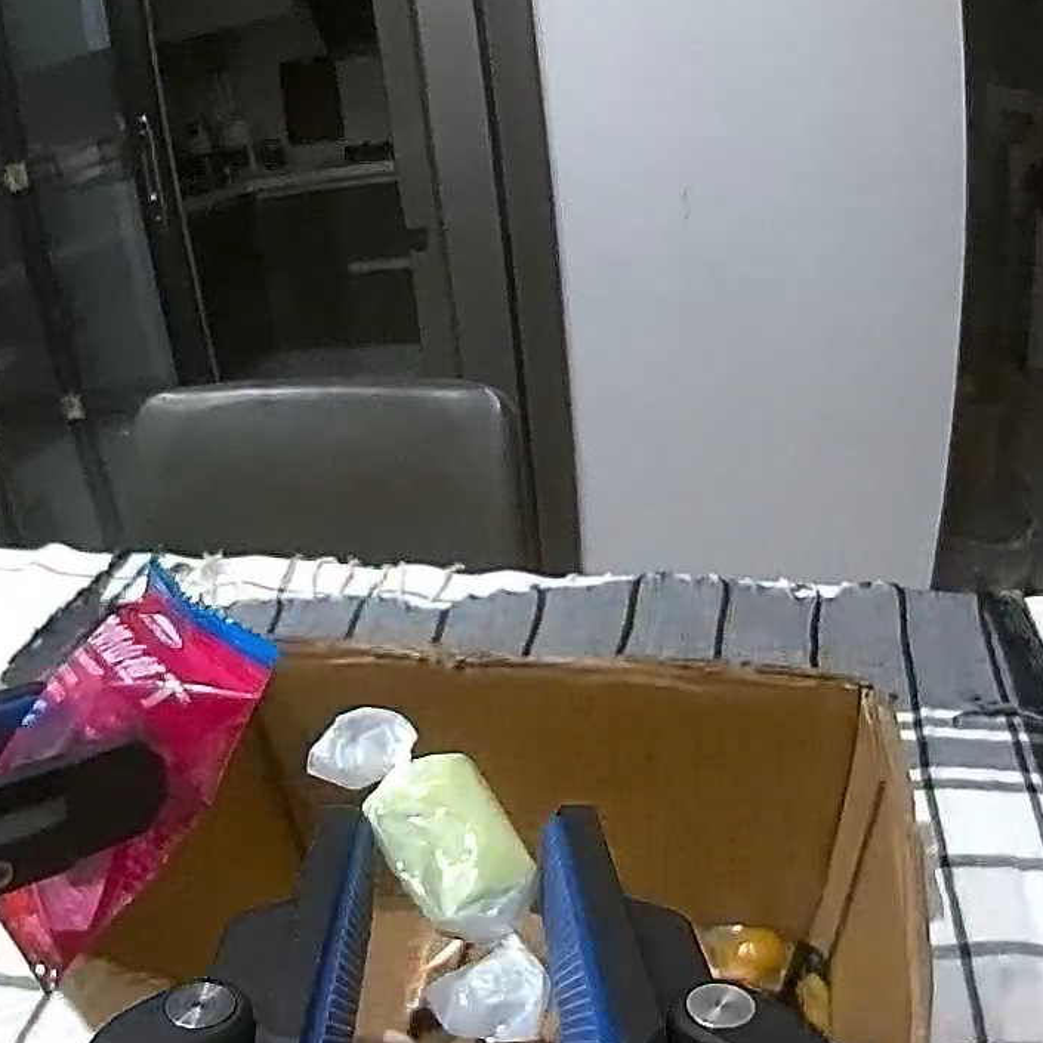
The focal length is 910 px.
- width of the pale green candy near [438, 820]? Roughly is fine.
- About 17 mm, judging by the image.
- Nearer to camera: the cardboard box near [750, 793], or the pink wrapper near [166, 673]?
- Closer: the pink wrapper
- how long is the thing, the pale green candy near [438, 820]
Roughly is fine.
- I'd guess 28 mm.
